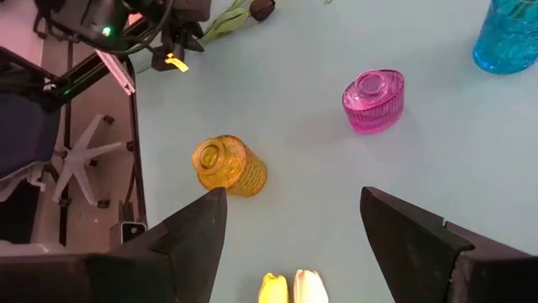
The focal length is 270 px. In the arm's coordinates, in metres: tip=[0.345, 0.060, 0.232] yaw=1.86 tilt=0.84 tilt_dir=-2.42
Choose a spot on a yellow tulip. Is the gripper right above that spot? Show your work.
Yellow tulip: pixel (273, 290)
Where the gripper would land: (371, 238)
Error right in the image ≈ -0.110 m
Error up in the image ≈ -0.056 m
Image right, in the arm's axes = (cos(yaw), sin(yaw)) = (cos(1.86), sin(1.86)) = (-0.285, 0.958)
Image up, in the arm's axes = (-sin(yaw), cos(yaw)) = (-0.958, -0.285)
Move = error right × image right + error up × image up = -0.110 × (-0.285, 0.958) + (-0.056) × (-0.958, -0.285) = (0.085, -0.089) m
Goal = tip + move = (0.345, 0.060) + (0.085, -0.089) = (0.430, -0.029) m
Distance to move = √(0.085² + (-0.089)²) = 0.123 m
Lined up (within 0.02 m)? 0.123 ≥ 0.02, so no
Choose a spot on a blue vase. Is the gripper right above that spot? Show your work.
Blue vase: pixel (505, 53)
Where the gripper would land: (371, 238)
Error right in the image ≈ 0.161 m
Error up in the image ≈ 0.180 m
Image right, in the arm's axes = (cos(yaw), sin(yaw)) = (cos(1.86), sin(1.86)) = (-0.285, 0.958)
Image up, in the arm's axes = (-sin(yaw), cos(yaw)) = (-0.958, -0.285)
Move = error right × image right + error up × image up = 0.161 × (-0.285, 0.958) + 0.180 × (-0.958, -0.285) = (-0.218, 0.103) m
Goal = tip + move = (0.345, 0.060) + (-0.218, 0.103) = (0.127, 0.163) m
Distance to move = √((-0.218)² + 0.103²) = 0.241 m
Lined up (within 0.02 m)? 0.241 ≥ 0.02, so no
